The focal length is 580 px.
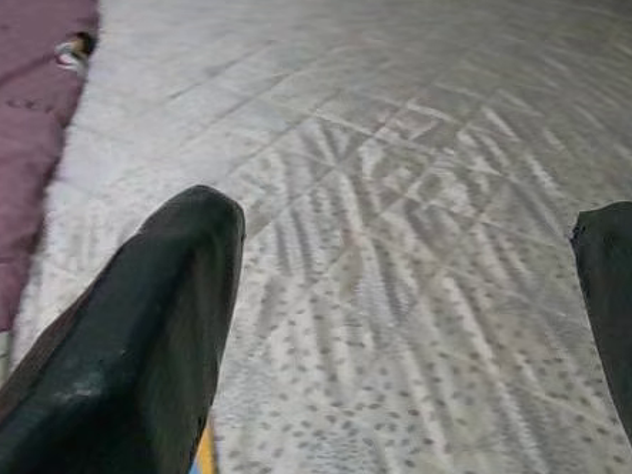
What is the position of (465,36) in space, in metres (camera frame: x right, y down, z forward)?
(0.271, -0.363, 1.011)

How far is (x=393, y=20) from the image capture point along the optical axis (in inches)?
41.52

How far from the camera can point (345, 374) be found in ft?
1.588

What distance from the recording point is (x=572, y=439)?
43.9 cm

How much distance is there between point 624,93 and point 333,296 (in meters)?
0.642

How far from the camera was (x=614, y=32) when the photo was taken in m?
1.066

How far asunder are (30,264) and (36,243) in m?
0.034

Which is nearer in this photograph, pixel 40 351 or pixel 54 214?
pixel 40 351

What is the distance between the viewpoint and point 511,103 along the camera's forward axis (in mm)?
833

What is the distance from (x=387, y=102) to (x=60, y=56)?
47.0cm

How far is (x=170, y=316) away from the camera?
0.070m

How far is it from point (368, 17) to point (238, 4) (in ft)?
0.809

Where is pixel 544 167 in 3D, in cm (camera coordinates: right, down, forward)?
(28.8, -8.7, 70.8)

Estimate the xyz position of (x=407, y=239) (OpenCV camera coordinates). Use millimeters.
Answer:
(96, 2, 604)

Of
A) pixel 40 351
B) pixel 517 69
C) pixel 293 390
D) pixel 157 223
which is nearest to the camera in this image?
pixel 40 351

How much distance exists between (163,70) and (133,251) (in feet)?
2.833

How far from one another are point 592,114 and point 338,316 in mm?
545

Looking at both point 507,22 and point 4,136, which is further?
point 507,22

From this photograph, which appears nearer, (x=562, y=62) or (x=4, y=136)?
(x=4, y=136)

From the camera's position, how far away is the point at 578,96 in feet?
2.817

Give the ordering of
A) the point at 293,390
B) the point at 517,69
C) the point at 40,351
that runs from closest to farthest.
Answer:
the point at 40,351 → the point at 293,390 → the point at 517,69

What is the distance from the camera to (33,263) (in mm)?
577

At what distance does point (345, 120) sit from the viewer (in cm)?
78.0
